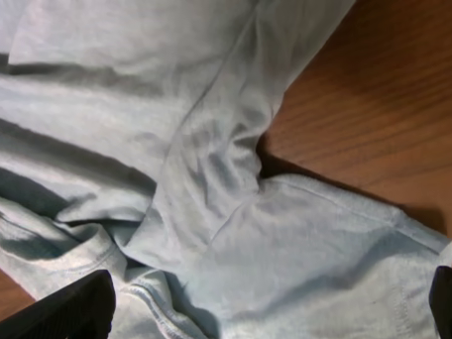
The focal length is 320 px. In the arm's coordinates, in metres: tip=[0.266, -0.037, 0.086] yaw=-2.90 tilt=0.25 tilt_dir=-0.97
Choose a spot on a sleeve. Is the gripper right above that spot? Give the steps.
Sleeve: pixel (332, 259)
Spot straight below the gripper: (285, 202)
Error right in the image ~ 0.029 m
Error up in the image ~ -0.036 m
Image right, in the arm's axes = (cos(yaw), sin(yaw)) = (cos(-2.90), sin(-2.90)) = (-0.971, -0.239)
Image up, in the arm's axes = (-sin(yaw), cos(yaw)) = (0.239, -0.971)
Move = error right * image right + error up * image up = 0.029 * (-0.971, -0.239) + (-0.036) * (0.239, -0.971) = (-0.037, 0.028) m
New position = tip + move = (0.266, -0.037) + (-0.037, 0.028) = (0.229, -0.009) m
Distance to move = sqrt((-0.037)**2 + 0.028**2) = 0.046 m
Lined up (within 0.02 m)? 0.046 >= 0.02, so no
